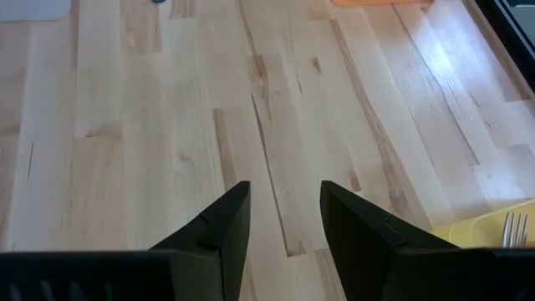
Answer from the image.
### What lateral offset separates the fork from the gripper's fingertips? Roughly is fine. Reply in plain English.
Measured left/right from the fingertips, the fork sits 231 mm right.

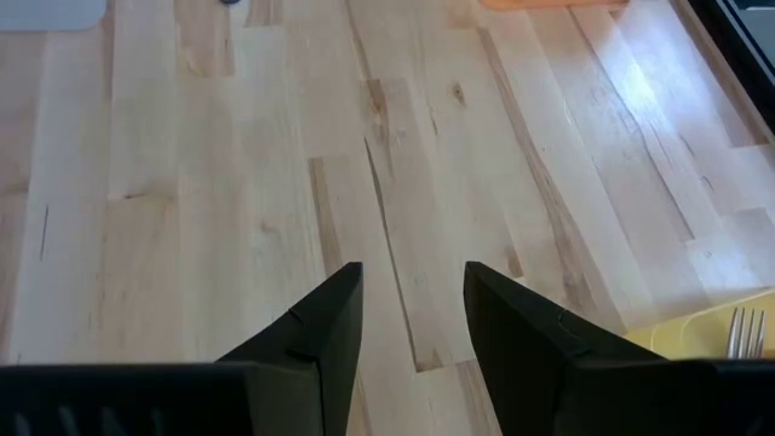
### What lateral offset separates the fork from the gripper's fingertips? Roughly is fine. Reply in plain English.
Measured left/right from the fingertips, the fork sits 234 mm right.

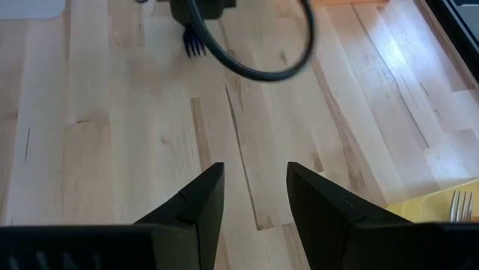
### What lateral offset separates the fork at (459, 212) from the gripper's fingertips? Roughly is fine. Reply in plain English.
Measured left/right from the fingertips, the fork at (459, 212) sits 231 mm right.

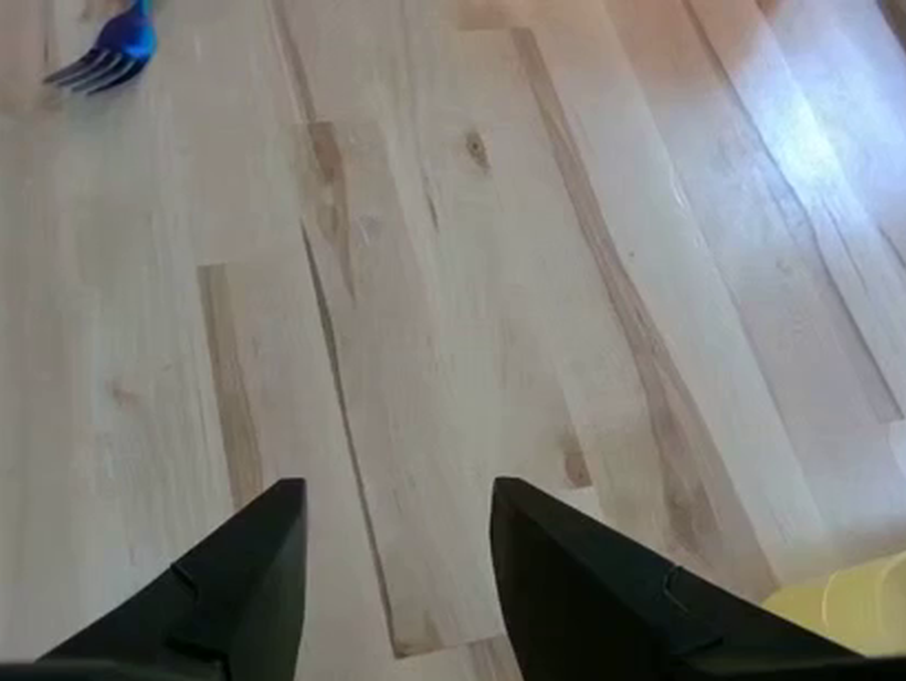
### What lateral offset separates the fork at (118, 56) from the gripper's fingertips? Roughly is fine. Reply in plain English.
Measured left/right from the fingertips, the fork at (118, 56) sits 110 mm left.

